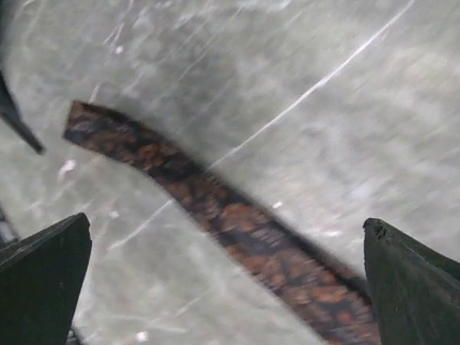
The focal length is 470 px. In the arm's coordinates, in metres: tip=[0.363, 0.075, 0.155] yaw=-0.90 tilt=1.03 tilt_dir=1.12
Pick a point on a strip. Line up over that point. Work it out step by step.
Strip: at (322, 289)
Going straight down, the gripper lands at: (378, 204)
Gap right in the picture: about -0.030 m
Gap up in the picture: about -0.051 m
Picture right, in the arm's axes = (cos(yaw), sin(yaw)) = (cos(-0.90), sin(-0.90)) = (0.622, -0.783)
Picture up, in the arm's axes = (-sin(yaw), cos(yaw)) = (0.783, 0.622)
Move = gap right * picture right + gap up * picture up = -0.030 * (0.622, -0.783) + (-0.051) * (0.783, 0.622) = (-0.059, -0.008) m
Target = tip + move = (0.363, 0.075) + (-0.059, -0.008) = (0.304, 0.067) m
Length of the move = sqrt((-0.059)^2 + (-0.008)^2) = 0.060 m
Already lined up (within 0.02 m)? 0.060 >= 0.02, so no
